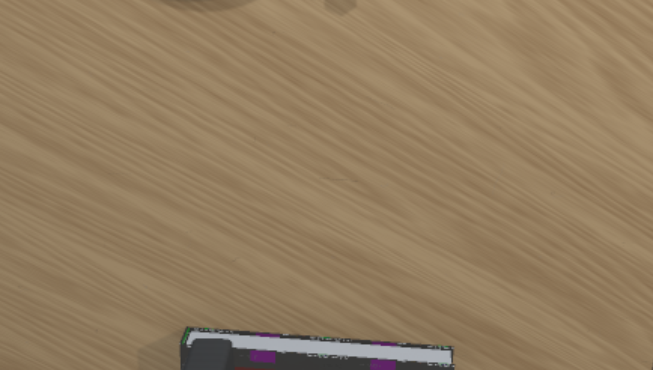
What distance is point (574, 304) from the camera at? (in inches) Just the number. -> 16.1
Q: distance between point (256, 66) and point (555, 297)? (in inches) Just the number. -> 7.0
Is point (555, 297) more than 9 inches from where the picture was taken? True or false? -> True
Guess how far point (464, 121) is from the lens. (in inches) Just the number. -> 14.6
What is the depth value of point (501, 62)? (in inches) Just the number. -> 14.0
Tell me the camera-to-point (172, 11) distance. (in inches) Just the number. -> 14.3
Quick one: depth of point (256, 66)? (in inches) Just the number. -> 14.6
